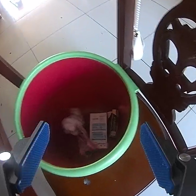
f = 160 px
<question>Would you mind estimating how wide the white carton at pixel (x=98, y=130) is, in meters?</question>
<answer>0.051 m</answer>
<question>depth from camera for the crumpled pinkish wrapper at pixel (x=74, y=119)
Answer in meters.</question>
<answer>0.461 m</answer>
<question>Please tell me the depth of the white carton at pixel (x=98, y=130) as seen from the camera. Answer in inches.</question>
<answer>18.3 in</answer>
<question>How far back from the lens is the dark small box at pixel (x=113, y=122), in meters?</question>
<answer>0.467 m</answer>
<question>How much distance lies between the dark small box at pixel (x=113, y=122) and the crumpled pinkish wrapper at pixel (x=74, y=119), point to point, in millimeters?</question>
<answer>115 mm</answer>
